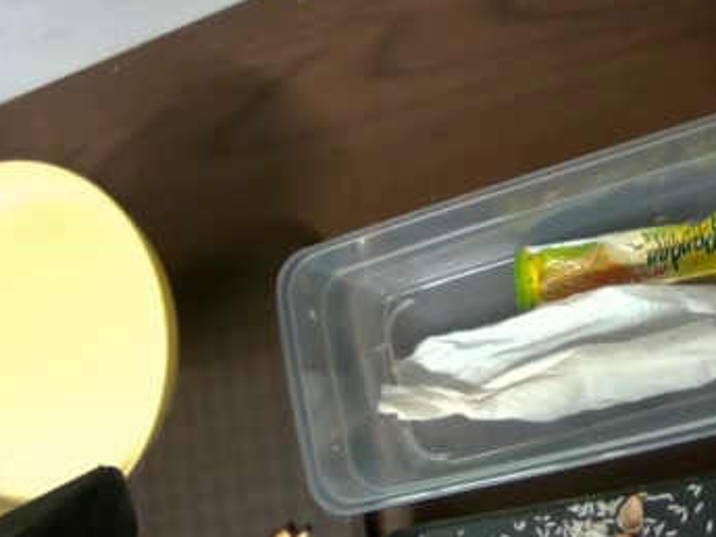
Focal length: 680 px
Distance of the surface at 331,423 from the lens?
14.5 inches
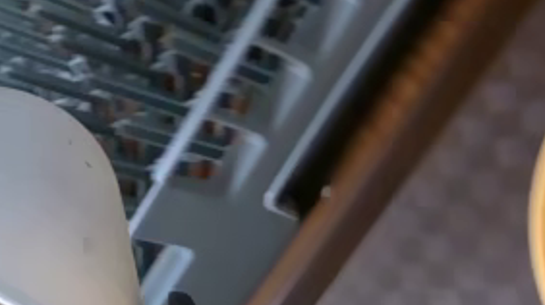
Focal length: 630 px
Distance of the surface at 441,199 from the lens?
12.0 inches
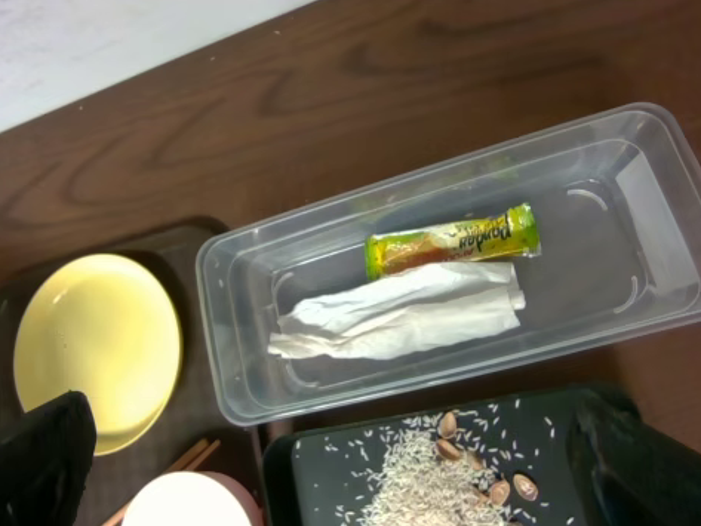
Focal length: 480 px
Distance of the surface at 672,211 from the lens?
12.2 inches
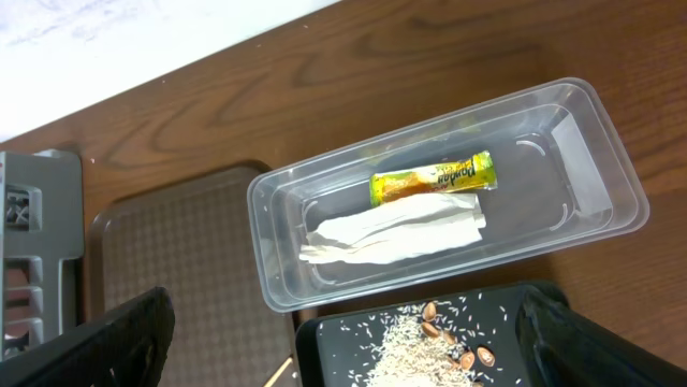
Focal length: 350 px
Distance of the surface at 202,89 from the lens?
20.0 inches
